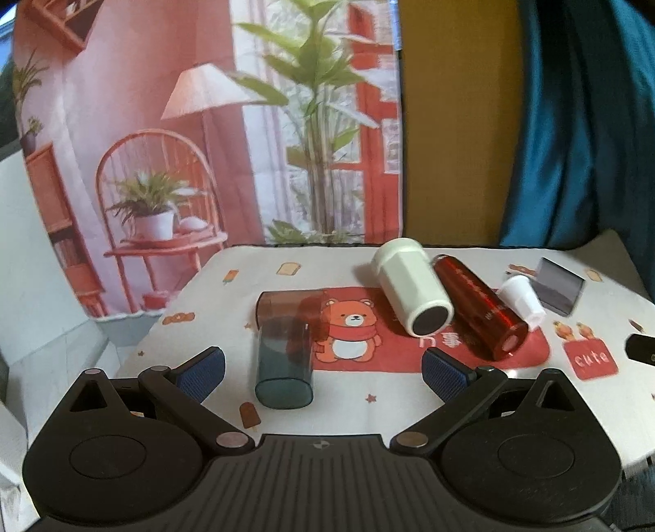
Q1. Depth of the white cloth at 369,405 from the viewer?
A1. That's 32.2 centimetres.

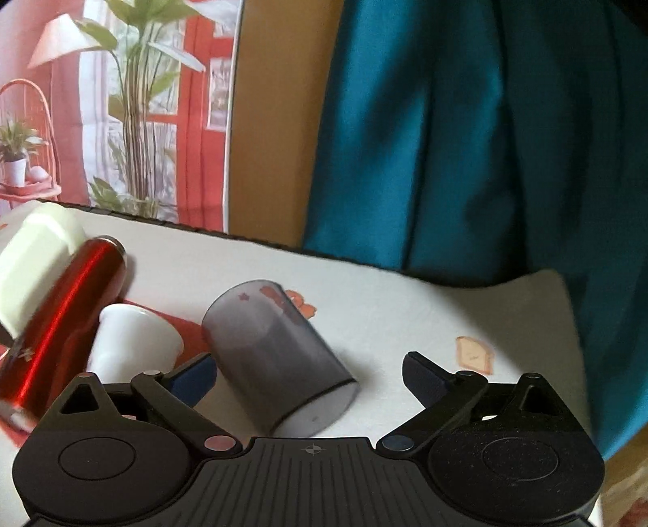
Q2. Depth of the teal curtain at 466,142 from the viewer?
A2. That's 21.6 centimetres.

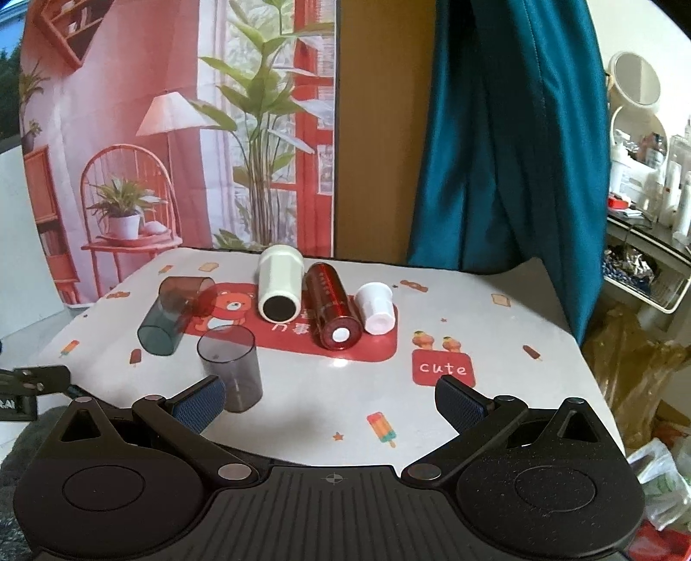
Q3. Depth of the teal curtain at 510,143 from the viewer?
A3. That's 45.3 centimetres.

